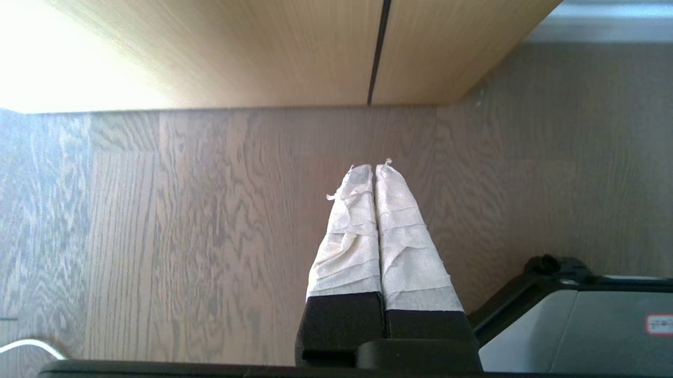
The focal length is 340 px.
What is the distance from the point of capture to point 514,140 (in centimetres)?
64.6

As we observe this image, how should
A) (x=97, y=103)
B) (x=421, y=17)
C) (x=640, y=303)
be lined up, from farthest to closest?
(x=97, y=103) → (x=640, y=303) → (x=421, y=17)

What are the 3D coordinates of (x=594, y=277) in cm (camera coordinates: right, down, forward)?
(32.0, 10.3, 42.0)

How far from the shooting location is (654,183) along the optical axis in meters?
0.637

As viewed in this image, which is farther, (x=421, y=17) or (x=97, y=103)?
(x=97, y=103)

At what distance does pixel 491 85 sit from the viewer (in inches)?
25.57

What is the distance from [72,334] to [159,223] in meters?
0.292

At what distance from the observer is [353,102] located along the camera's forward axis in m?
0.620

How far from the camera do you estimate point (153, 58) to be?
42.2 cm

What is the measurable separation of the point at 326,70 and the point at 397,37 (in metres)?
0.122

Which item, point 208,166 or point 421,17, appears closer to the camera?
point 421,17

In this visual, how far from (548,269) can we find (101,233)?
0.784m

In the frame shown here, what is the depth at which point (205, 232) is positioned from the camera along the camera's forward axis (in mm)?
660

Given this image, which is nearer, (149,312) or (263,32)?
(263,32)

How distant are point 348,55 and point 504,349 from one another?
39.2 centimetres

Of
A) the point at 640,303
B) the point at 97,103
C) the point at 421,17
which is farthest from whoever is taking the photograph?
the point at 97,103

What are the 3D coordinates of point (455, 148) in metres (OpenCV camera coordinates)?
(0.225, -0.087, 0.650)

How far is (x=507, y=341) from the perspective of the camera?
390mm

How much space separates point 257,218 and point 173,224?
16.7 cm

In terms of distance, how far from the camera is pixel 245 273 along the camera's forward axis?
25.93 inches

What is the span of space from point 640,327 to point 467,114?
16.35 inches

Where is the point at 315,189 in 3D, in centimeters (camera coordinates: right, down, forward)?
(-4.0, -0.9, 65.6)

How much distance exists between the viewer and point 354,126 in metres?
0.655
